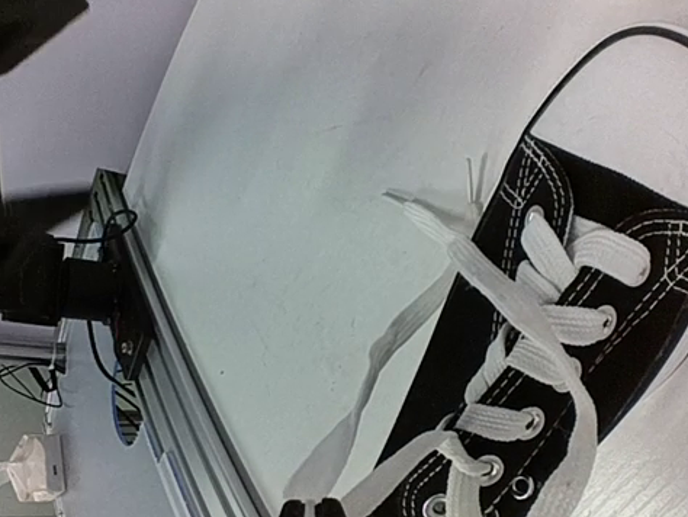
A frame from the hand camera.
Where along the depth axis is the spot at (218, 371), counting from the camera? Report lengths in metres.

0.348

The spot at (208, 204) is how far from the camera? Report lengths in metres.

0.395

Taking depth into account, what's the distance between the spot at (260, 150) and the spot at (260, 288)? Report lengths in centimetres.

9.9

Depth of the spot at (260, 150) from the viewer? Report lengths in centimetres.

34.5

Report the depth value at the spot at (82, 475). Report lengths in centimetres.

57.5

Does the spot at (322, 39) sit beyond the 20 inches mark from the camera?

No

